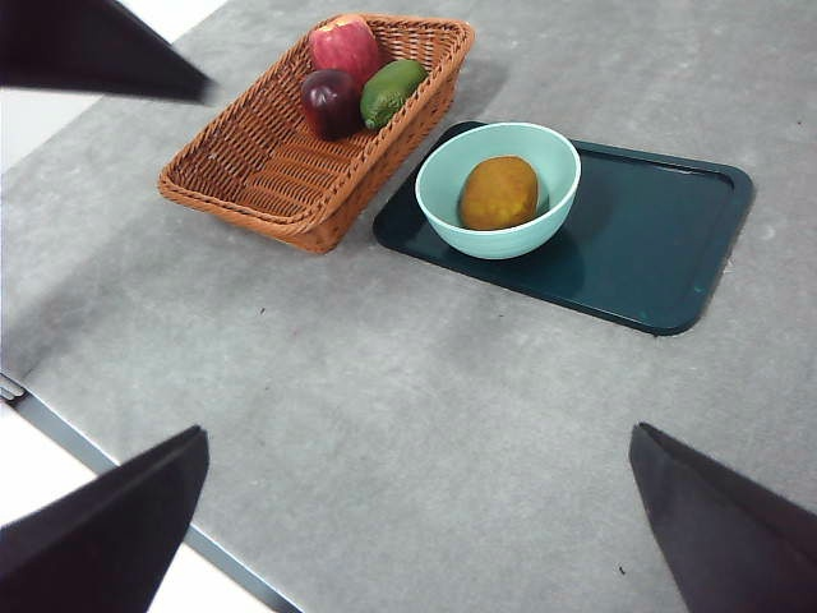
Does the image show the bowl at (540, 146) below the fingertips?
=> No.
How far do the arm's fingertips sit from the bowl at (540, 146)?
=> The bowl is 36.3 cm away.
